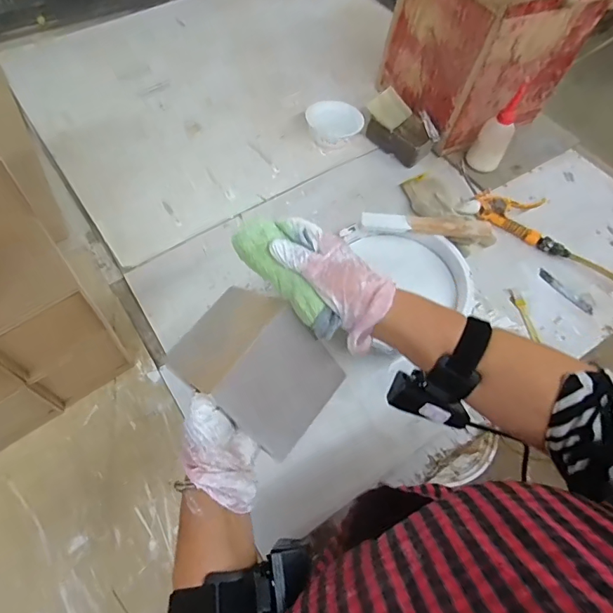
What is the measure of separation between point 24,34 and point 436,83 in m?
2.33

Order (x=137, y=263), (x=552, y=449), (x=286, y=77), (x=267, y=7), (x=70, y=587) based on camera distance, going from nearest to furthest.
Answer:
(x=552, y=449) → (x=70, y=587) → (x=137, y=263) → (x=286, y=77) → (x=267, y=7)

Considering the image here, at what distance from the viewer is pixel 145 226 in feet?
2.48

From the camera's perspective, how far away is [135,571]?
54.0 cm

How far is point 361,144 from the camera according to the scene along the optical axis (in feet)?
3.02

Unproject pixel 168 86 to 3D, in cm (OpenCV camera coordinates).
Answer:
(-31.2, -49.4, 95.7)

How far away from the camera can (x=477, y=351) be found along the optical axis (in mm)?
373

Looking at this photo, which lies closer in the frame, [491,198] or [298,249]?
[298,249]

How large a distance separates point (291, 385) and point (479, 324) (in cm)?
17.6

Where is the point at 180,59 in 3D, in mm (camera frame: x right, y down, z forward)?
(-299, -583, 1008)

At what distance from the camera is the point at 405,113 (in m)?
0.88

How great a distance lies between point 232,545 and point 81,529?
0.30m

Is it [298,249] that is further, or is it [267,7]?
[267,7]

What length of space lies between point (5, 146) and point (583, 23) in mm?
1090

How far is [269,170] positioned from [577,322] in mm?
589

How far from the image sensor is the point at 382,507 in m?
0.42

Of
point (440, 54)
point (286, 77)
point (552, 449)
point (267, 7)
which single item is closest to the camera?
point (552, 449)

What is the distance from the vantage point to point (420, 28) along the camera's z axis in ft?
2.73

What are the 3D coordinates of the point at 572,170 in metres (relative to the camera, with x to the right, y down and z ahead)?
(0.541, -0.283, 0.937)

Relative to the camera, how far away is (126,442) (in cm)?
60.0

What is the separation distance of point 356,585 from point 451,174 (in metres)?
0.78

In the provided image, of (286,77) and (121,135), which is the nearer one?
(121,135)

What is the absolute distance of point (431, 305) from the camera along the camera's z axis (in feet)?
1.28
